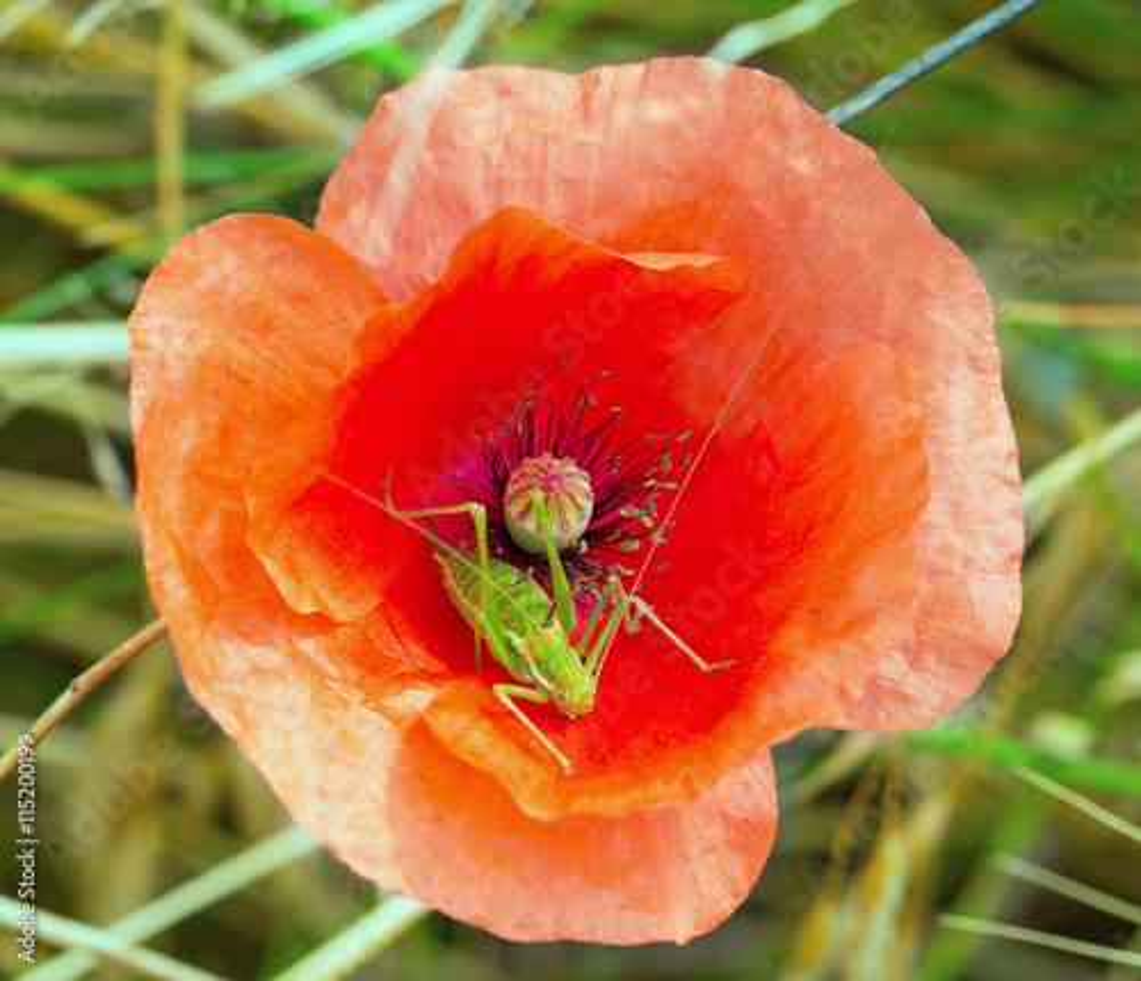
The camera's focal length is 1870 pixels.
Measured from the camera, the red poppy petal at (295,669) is 14.0 centimetres away.
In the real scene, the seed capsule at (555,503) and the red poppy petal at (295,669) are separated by 2.9 centimetres, point to point.
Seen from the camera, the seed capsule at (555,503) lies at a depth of 15.8 centimetres.
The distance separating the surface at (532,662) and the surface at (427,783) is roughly 1.6 centimetres.
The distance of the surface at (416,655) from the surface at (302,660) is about 1.2 centimetres.
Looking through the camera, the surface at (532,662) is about 15.0 centimetres away.
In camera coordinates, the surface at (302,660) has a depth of 14.1 centimetres.
